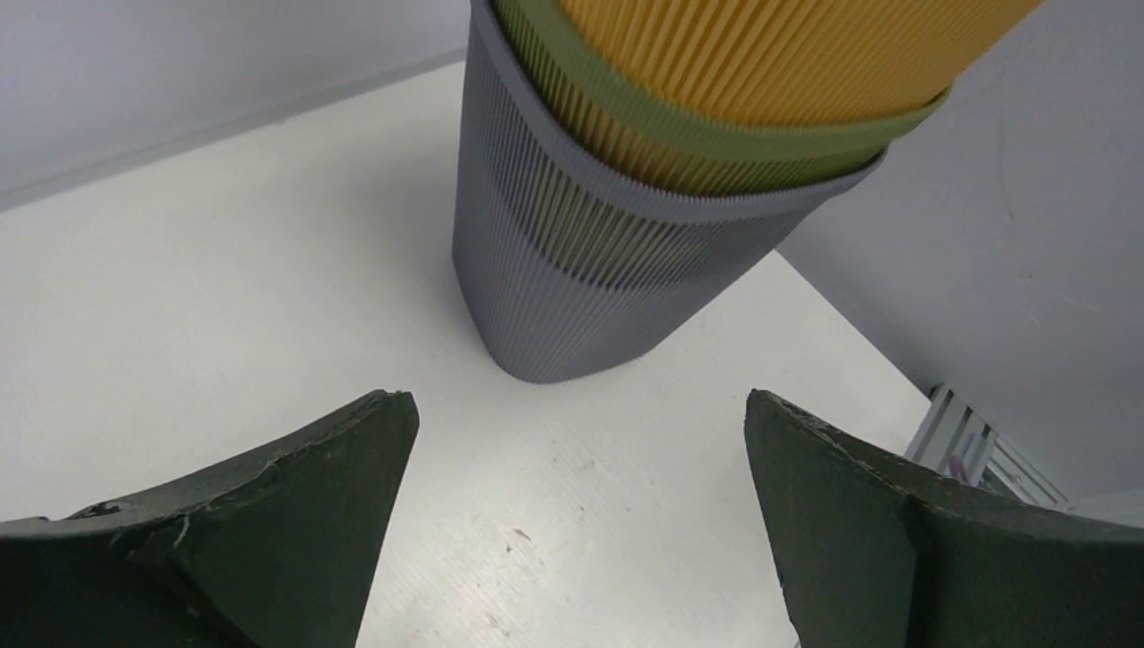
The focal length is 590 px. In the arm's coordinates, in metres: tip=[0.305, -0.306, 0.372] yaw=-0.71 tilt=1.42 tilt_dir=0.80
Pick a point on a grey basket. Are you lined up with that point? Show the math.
Grey basket: pixel (595, 270)
Spot straight below the gripper: (415, 604)
Error right in the picture ≈ 0.062 m
Error up in the picture ≈ 0.167 m
Picture right, in the arm's axes = (cos(yaw), sin(yaw)) = (cos(-0.71), sin(-0.71)) = (0.758, -0.652)
Picture up, in the arm's axes = (-sin(yaw), cos(yaw)) = (0.652, 0.758)
Move = error right × picture right + error up × picture up = 0.062 × (0.758, -0.652) + 0.167 × (0.652, 0.758) = (0.156, 0.086) m
New position = tip + move = (0.305, -0.306) + (0.156, 0.086) = (0.461, -0.220) m
Length of the move = √(0.156² + 0.086²) = 0.178 m
Lined up (within 0.02 m)? 0.178 ≥ 0.02, so no
